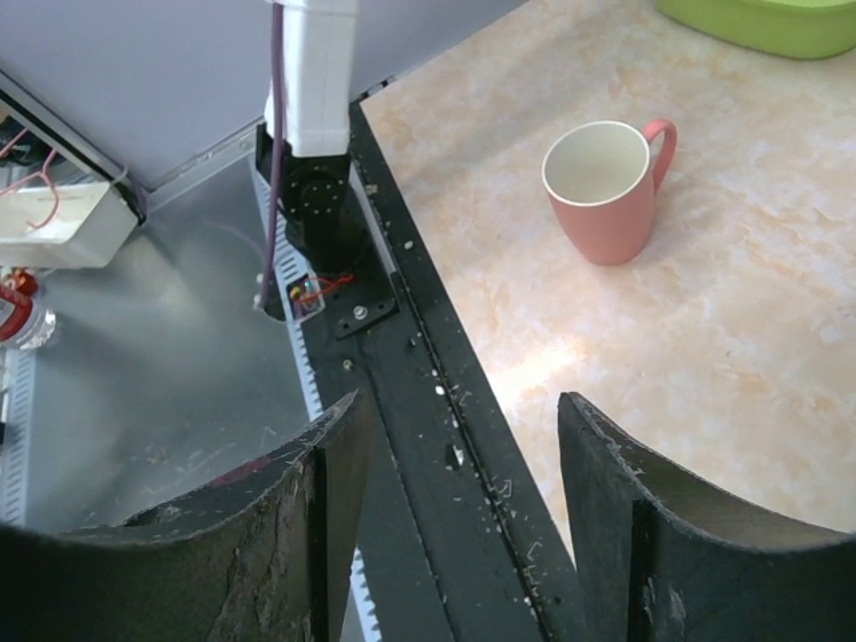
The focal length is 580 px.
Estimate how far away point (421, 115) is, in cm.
68.5
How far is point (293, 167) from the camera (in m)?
0.48
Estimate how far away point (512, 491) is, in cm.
45.2
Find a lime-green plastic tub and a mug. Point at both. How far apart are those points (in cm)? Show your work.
Lime-green plastic tub: at (807, 30), depth ≈ 48.8 cm
Mug: at (602, 177), depth ≈ 48.5 cm
Gap across the image ≈ 21.7 cm
Depth gap = 48.8 − 48.5 = 0.3 cm
Total distance = √(gap across the image² + depth gap²) = √(21.7² + 0.3²) = 21.7 cm
